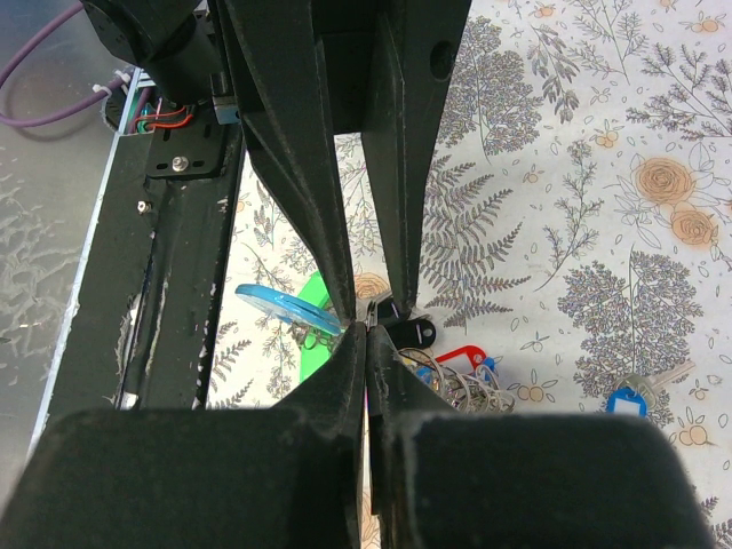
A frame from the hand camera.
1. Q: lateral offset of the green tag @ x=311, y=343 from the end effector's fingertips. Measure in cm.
4.2 cm left
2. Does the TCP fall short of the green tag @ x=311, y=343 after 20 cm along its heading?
nope
